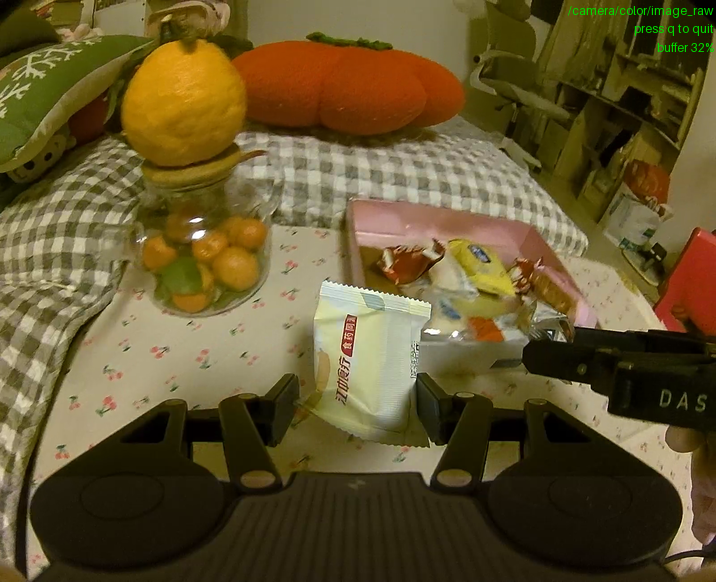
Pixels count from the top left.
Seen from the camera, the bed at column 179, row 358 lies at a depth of 23.5 cm.
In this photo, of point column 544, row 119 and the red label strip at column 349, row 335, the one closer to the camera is the red label strip at column 349, row 335.
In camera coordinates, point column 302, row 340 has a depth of 26.9 cm.
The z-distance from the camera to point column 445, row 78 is 38.4 cm.
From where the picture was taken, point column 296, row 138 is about 37.4 cm away.
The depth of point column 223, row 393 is 22.3 cm.
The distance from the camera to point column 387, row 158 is 39.0 cm.
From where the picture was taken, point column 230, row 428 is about 8.0 cm away.
